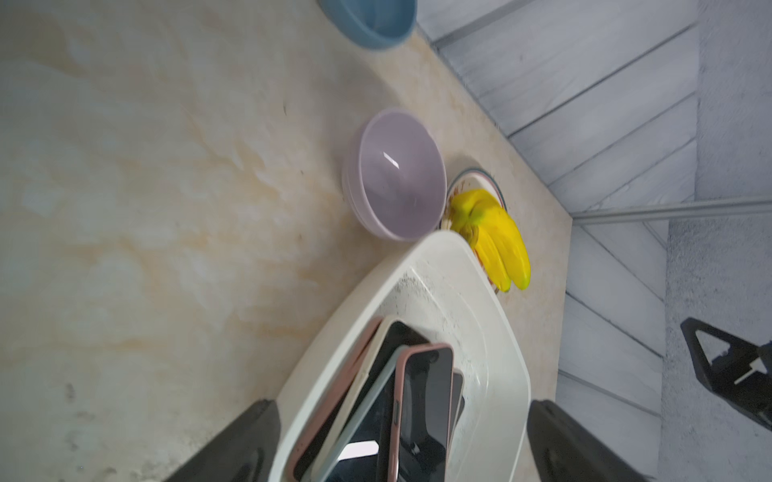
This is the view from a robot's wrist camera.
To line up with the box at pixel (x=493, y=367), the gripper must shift right.
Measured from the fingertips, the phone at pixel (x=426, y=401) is twenty centimetres away.
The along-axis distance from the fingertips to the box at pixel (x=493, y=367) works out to twenty-seven centimetres.
